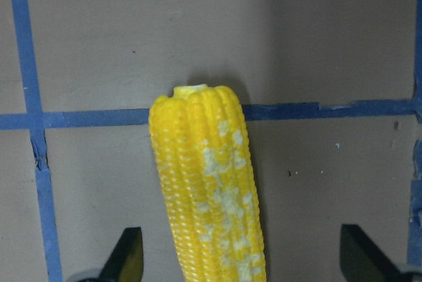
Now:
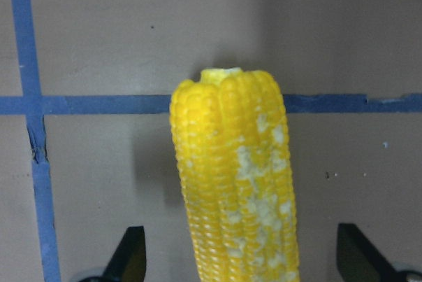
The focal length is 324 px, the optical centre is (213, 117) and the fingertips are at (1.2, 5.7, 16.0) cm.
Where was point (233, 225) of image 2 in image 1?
[202, 214]
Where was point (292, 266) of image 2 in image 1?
[256, 249]
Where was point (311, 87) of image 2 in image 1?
[271, 98]
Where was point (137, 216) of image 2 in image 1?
[126, 214]
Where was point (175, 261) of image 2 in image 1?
[161, 253]
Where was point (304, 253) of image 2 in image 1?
[275, 241]
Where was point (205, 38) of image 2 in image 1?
[179, 59]
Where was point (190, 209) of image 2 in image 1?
[168, 204]
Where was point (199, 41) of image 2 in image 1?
[174, 63]
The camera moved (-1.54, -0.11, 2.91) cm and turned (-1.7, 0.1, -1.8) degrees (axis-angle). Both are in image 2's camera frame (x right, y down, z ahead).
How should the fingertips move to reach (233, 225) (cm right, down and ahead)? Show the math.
In image 1: (202, 214)
Lens distortion: small
Without the rotation = (202, 214) rotated by (1.7, -0.1, 1.8) degrees = (199, 203)
Parallax in x = 199 - 233 = -34 px
Pixels from centre = 199 - 213 = -14 px
Depth = (focal length × move right - pixels from centre × move ahead) / parallax = (324 × (-1.54) - (-14) × 2.91) / (-34) = (-498.96 - (-40.74)) / (-34) = -458.22 / (-34) = 13.5 cm
Right of the camera = (x - centre x) × depth / focal length = (233 - 213) × 13.5 / 324 = 0.8 cm
Down from the camera = (y - centre y) × depth / focal length = (225 - 117) × 13.5 / 324 = 4.5 cm
From the fingertips = (right, down, depth) - fingertips = (0.8, 4.5, 13.5) - (1.2, 5.7, 16.0) = (-0.4, -1.2, -2.5) cm
Would the fingertips close on that exact spot? maybe
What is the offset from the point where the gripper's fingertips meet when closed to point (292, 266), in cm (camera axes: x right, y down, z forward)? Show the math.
In image 1: (256, 249)
Lens distortion: small
Without the rotation = (256, 249) rotated by (1.7, -0.1, 1.8) degrees = (251, 239)
Parallax in x = 251 - 292 = -41 px
Pixels from centre = 251 - 213 = 38 px
Depth = (focal length × move right - pixels from centre × move ahead) / parallax = (324 × (-1.54) - 38 × 2.91) / (-41) = (-498.96 - 110.58) / (-41) = -609.54 / (-41) = 14.9 cm
Right of the camera = (x - centre x) × depth / focal length = (292 - 213) × 14.9 / 324 = 3.6 cm
Down from the camera = (y - centre y) × depth / focal length = (266 - 117) × 14.9 / 324 = 6.9 cm
From the fingertips = (right, down, depth) - fingertips = (3.6, 6.9, 14.9) - (1.2, 5.7, 16.0) = (2.4, 1.2, -1.1) cm
Would the fingertips close on that exact spot? maybe
